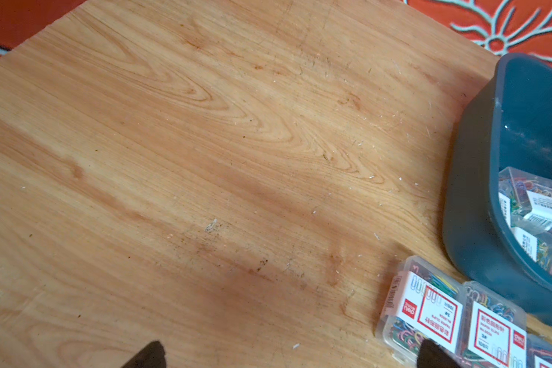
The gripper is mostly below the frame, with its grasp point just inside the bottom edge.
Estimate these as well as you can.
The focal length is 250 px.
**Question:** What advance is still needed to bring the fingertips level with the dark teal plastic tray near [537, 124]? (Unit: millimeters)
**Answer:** 254 millimeters

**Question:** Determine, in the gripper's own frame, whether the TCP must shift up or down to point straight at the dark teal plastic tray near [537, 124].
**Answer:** up

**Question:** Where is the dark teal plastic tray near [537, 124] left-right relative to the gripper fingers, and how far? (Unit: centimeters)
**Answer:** right 29.9 centimeters

